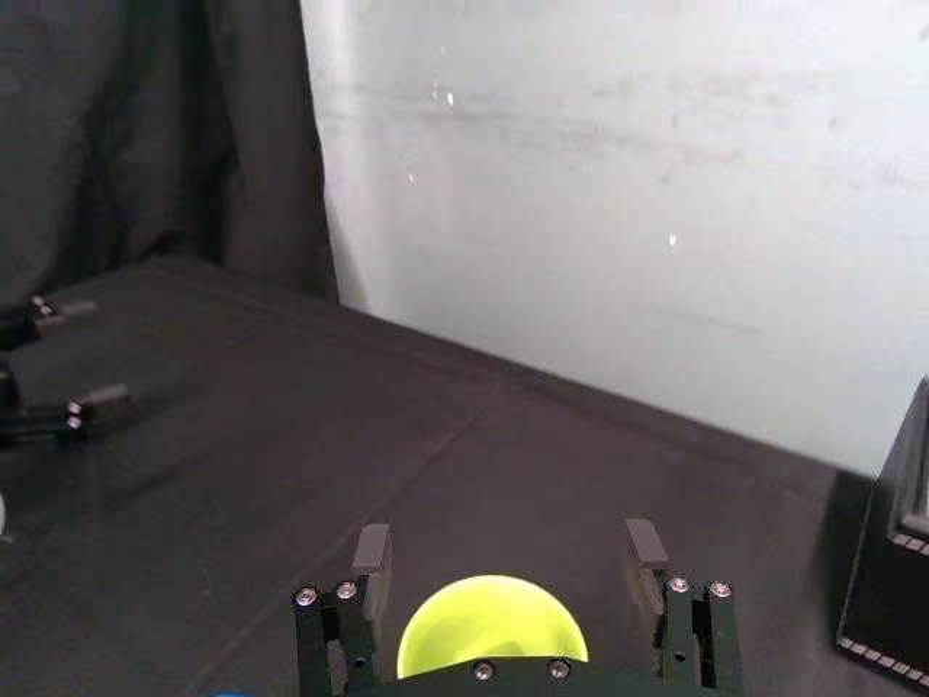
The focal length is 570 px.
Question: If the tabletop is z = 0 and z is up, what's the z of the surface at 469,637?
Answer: It's 3.4 inches up.

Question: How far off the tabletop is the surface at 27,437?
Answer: Its height is 3.8 inches.

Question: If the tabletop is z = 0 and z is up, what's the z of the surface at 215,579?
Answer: It's 0.0 inches up.

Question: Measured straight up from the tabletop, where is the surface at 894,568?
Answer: It's 2.7 inches up.

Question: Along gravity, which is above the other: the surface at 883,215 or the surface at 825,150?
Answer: The surface at 825,150 is higher.

